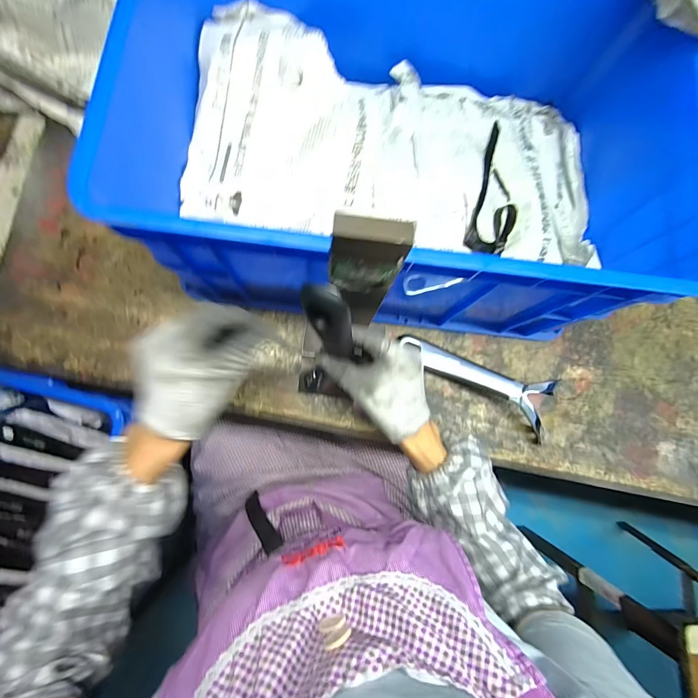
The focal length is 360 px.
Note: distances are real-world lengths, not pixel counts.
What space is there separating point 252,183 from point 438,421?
1.190 feet

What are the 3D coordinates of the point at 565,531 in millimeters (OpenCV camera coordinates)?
(782, 662, 1288)

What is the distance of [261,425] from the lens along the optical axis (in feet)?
2.039

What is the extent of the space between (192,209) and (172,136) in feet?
0.245

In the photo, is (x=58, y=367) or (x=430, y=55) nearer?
(x=58, y=367)

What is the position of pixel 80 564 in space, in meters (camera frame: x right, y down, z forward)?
(-0.201, 0.161, 0.266)

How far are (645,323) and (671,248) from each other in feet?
0.701

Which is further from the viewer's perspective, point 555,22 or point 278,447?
point 278,447

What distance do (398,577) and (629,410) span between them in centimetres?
40.1

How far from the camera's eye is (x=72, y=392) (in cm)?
48.7

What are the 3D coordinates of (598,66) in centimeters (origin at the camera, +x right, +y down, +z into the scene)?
(29.8, -33.7, 42.4)

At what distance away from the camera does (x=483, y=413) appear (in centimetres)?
45.6

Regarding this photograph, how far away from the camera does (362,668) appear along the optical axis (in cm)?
19.7

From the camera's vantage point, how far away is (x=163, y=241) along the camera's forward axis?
0.969 feet

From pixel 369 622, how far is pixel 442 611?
51mm

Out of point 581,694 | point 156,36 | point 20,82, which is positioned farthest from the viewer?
point 20,82

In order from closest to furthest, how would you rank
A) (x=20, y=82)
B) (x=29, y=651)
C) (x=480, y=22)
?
(x=29, y=651) → (x=20, y=82) → (x=480, y=22)

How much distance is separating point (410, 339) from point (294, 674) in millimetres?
333

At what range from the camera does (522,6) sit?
0.447m

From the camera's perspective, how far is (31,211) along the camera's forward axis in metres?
0.456

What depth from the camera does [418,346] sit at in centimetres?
44.8

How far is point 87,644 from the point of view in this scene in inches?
10.77

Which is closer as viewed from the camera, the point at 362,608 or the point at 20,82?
the point at 362,608
